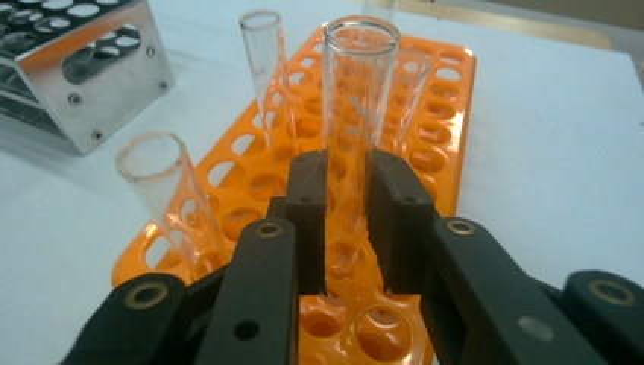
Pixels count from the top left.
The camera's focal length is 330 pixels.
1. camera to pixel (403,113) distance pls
18.8 centimeters
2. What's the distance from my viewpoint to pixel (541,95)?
28.9 centimeters
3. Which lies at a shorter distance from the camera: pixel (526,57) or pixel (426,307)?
Pixel (426,307)
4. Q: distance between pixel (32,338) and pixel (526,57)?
43.0 centimeters
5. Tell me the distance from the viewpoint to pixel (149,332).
5.2 centimeters
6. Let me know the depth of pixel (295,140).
17.1 centimeters
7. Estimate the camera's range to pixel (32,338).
15.4 centimeters
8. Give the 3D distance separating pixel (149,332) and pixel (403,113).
16.7 centimeters
